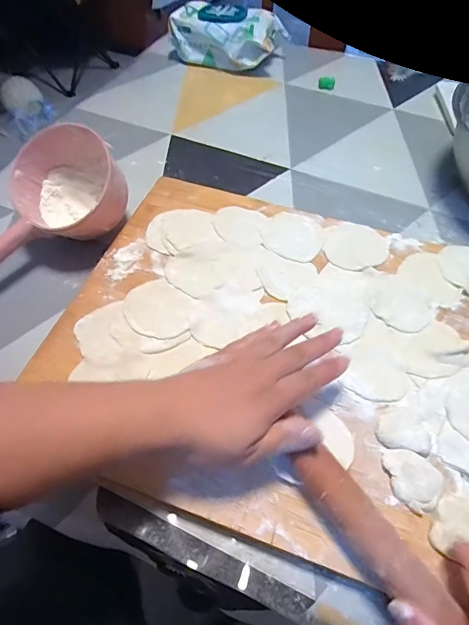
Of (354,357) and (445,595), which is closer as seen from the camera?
(445,595)

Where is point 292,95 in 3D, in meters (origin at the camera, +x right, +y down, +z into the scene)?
(0.096, -0.357, 0.685)

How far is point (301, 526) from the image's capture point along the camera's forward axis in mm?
302

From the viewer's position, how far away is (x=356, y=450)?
0.331 metres

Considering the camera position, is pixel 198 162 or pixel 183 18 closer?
pixel 198 162

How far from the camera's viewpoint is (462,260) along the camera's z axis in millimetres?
444

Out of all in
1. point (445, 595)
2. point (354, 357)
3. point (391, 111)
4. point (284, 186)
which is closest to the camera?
point (445, 595)

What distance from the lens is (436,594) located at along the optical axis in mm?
254

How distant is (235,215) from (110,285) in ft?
0.530

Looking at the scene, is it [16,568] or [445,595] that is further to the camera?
[16,568]

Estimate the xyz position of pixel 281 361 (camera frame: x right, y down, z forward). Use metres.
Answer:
(0.037, 0.038, 0.320)

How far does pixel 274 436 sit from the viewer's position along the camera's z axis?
0.945 feet

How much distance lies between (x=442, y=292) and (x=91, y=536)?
1.451 feet

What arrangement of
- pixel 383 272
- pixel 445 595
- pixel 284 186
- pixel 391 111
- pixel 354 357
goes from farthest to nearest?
pixel 391 111 → pixel 284 186 → pixel 383 272 → pixel 354 357 → pixel 445 595

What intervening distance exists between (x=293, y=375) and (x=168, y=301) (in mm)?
157

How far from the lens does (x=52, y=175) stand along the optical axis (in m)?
0.479

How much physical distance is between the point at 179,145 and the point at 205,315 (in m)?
0.314

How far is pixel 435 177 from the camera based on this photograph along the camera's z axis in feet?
1.864

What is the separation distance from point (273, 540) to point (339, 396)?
0.128m

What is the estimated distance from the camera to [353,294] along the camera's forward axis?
41.5 cm

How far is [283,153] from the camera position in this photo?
0.582 meters

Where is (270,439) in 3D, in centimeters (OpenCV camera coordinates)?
(2.5, 8.9, 28.6)

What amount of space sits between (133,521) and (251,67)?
2.309ft
